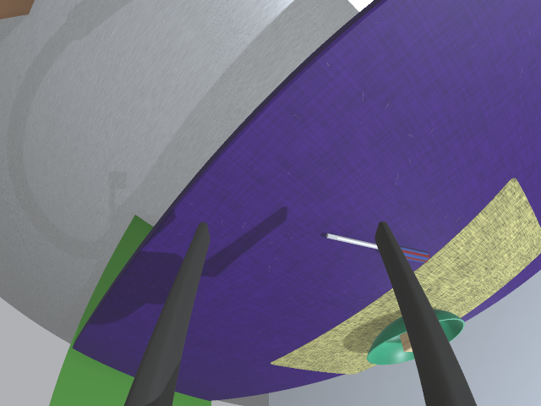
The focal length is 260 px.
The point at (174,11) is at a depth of 665 millimeters.
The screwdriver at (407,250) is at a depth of 259 millimeters.
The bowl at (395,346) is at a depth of 412 millimeters.
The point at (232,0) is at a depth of 653 millimeters.
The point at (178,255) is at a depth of 283 millimeters.
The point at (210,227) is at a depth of 255 millimeters.
